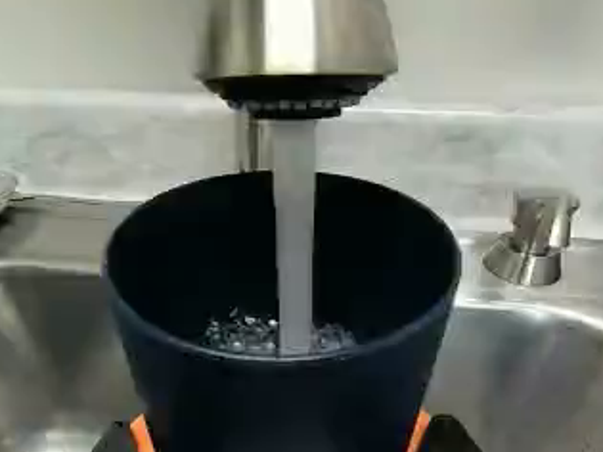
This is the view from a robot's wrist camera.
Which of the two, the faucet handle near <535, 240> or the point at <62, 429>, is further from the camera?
The point at <62, 429>

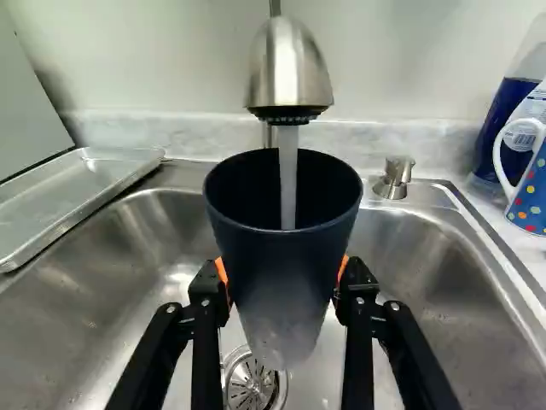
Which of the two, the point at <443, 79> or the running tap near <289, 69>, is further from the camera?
The point at <443, 79>

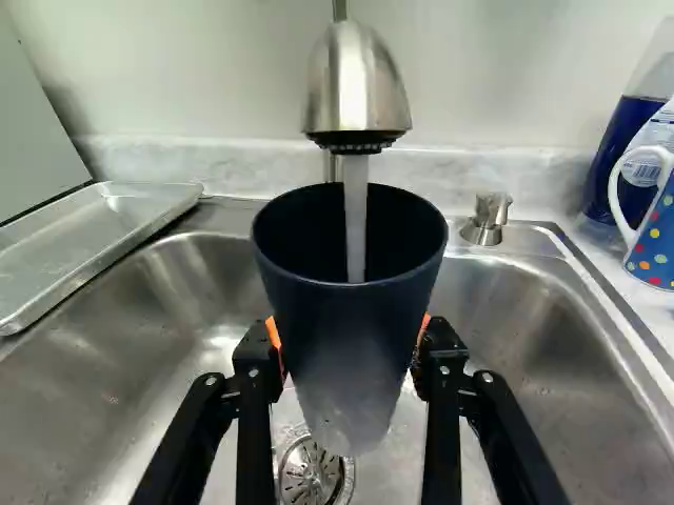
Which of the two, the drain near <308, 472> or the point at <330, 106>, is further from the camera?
The drain near <308, 472>

